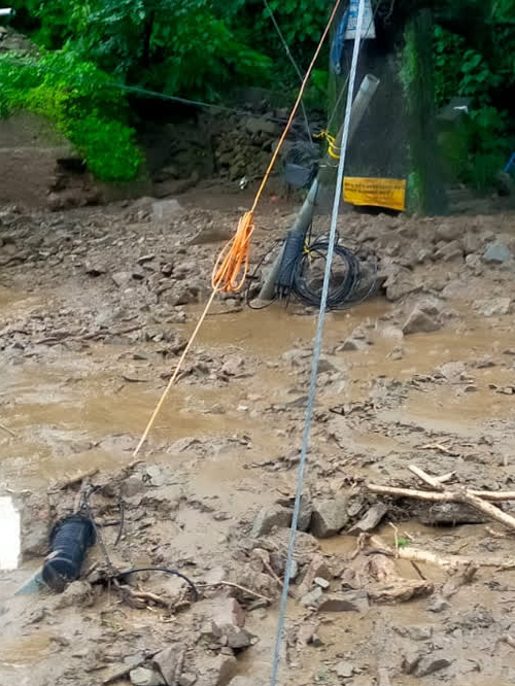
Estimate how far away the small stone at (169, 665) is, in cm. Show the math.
Opposite edges: (174, 644), (174, 685)
Actual size ≈ 14.0 cm
Apparent size = 685 − 644 = 41 px
Focal length ≈ 1120 px
Distance = focal length × actual size / apparent size = 1120 × 14.0 / 41 = 382.4 cm
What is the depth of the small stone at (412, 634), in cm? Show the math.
Opposite edges: (393, 631), (432, 632)
Actual size ≈ 14.3 cm
Apparent size = √((432 − 393)² + (632 − 631)²) = 39 px
Distance = focal length × actual size / apparent size = 1120 × 14.3 / 39 = 410.7 cm
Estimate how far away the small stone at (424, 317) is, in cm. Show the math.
Opposite edges: (403, 324), (442, 324)
Actual size ≈ 27.3 cm
Apparent size = 442 − 403 = 39 px
Distance = focal length × actual size / apparent size = 1120 × 27.3 / 39 = 784.0 cm
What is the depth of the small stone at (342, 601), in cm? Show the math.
Opposite edges: (318, 602), (368, 601)
Actual size ≈ 19.3 cm
Apparent size = √((368 − 318)² + (602 − 601)²) = 50 px
Distance = focal length × actual size / apparent size = 1120 × 19.3 / 50 = 432.3 cm
